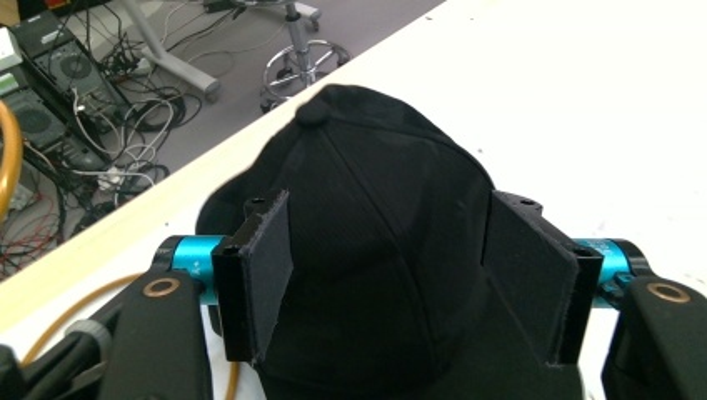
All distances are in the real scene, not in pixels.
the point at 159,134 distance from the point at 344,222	141.2 centimetres
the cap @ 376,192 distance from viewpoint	14.9 centimetres
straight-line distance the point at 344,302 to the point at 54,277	29.8 centimetres
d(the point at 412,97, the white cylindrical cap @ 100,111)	not in the image
